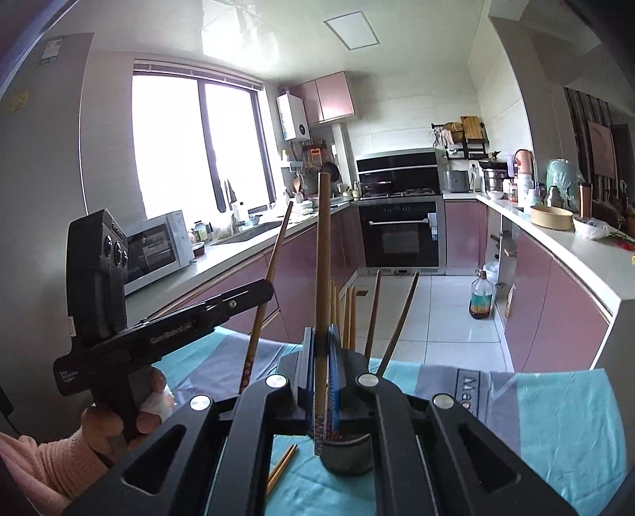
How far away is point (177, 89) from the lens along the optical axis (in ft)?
3.948

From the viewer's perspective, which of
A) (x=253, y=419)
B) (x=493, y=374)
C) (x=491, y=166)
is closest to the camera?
(x=253, y=419)

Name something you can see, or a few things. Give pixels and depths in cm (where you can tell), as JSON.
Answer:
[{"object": "microwave", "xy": [159, 246], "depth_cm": 82.2}, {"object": "teal tablecloth", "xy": [556, 417]}]

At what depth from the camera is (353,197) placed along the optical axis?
2.480 m

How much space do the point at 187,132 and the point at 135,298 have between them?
137.3 centimetres

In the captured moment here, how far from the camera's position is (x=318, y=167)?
267.0 cm

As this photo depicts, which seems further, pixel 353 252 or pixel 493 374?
pixel 353 252

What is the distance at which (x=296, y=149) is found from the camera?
7.938ft

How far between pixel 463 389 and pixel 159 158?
1832 millimetres

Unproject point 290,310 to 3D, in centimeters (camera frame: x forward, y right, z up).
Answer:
(141.4, -17.0, -21.2)

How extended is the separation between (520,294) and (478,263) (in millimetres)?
1229

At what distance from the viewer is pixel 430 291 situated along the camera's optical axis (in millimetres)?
1993

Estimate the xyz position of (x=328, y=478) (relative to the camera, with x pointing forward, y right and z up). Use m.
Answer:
(0.216, 0.010, -0.243)

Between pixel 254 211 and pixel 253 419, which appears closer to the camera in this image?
pixel 253 419

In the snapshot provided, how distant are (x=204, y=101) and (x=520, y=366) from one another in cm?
272.2

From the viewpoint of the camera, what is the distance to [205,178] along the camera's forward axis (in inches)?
63.85

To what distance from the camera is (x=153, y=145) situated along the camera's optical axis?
1.152 m

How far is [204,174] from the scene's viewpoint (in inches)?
63.08
